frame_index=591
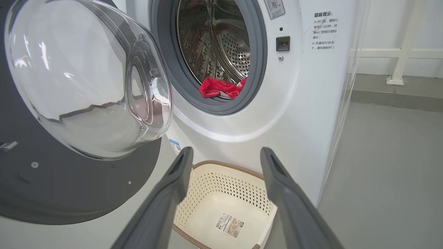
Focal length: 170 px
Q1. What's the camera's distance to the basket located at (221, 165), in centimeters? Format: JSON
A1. {"value_cm": 54.5}

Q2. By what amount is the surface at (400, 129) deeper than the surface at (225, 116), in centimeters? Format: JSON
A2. {"value_cm": 20.1}

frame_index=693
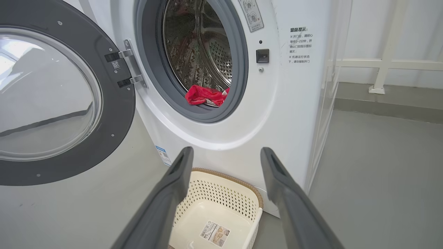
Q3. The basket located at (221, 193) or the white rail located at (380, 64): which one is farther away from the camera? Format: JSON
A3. {"value": "white rail"}

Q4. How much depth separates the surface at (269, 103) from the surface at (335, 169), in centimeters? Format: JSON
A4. {"value_cm": 29.5}

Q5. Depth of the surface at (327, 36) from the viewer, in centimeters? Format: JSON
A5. {"value_cm": 21.4}

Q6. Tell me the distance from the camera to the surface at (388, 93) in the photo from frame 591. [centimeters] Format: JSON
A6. {"value_cm": 77.9}

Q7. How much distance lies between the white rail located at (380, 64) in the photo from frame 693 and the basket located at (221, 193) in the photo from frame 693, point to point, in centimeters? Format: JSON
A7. {"value_cm": 96.7}

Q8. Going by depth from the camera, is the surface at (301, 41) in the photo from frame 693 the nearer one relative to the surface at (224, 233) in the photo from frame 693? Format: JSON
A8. {"value": true}

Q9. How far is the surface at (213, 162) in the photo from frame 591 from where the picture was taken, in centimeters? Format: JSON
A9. {"value_cm": 55.6}

